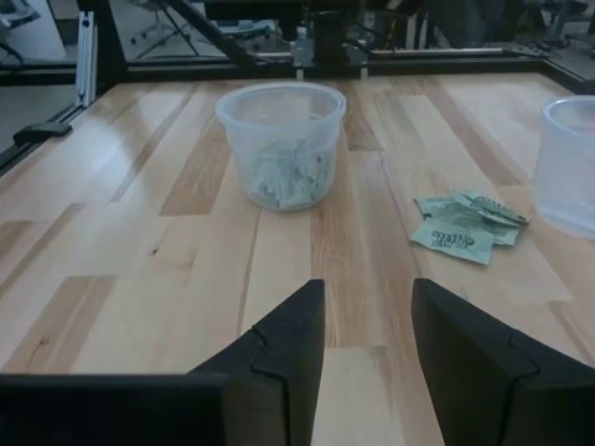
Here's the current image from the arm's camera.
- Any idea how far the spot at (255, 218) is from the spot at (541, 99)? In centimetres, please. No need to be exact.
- 48 centimeters
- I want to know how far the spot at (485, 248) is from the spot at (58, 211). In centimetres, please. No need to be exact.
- 37 centimeters
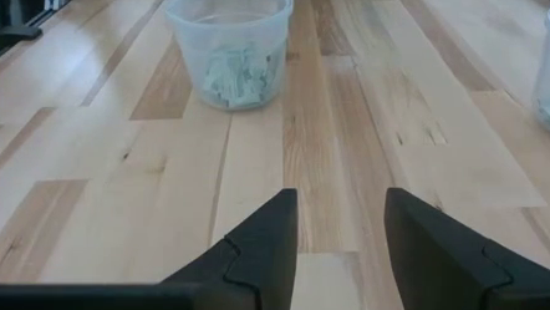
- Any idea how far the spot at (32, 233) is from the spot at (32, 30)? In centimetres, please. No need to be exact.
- 36 centimeters
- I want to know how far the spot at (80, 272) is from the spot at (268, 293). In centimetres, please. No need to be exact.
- 21 centimeters
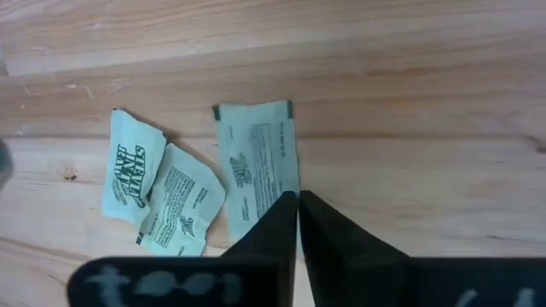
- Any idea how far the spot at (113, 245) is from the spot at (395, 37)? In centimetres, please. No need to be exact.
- 17 centimeters
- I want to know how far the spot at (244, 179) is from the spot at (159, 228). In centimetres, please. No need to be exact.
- 6 centimeters
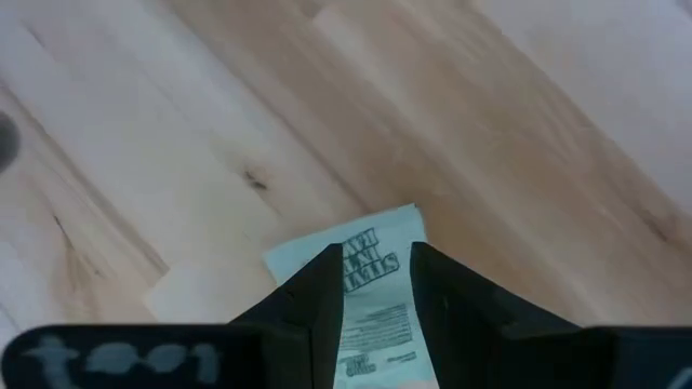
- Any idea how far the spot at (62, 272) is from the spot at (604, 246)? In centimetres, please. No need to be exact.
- 22 centimeters
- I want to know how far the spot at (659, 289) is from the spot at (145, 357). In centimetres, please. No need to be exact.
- 15 centimeters
